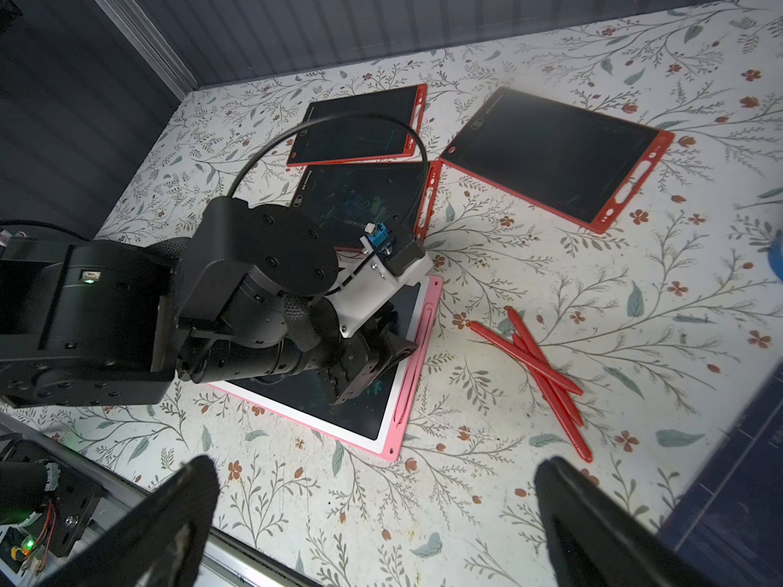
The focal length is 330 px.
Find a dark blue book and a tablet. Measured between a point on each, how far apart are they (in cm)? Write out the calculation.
Dark blue book: pixel (766, 522), depth ≈ 21.7 cm
Tablet: pixel (574, 160), depth ≈ 38.6 cm
Difference across the image ≈ 28.5 cm
Depth difference = 38.6 - 21.7 = 16.9 cm
Total distance = sqrt(difference across the image^2 + depth difference^2) = sqrt(28.5^2 + 16.9^2) = 33.1 cm
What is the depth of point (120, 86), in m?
0.710
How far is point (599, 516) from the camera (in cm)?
7.1
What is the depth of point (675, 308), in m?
0.294
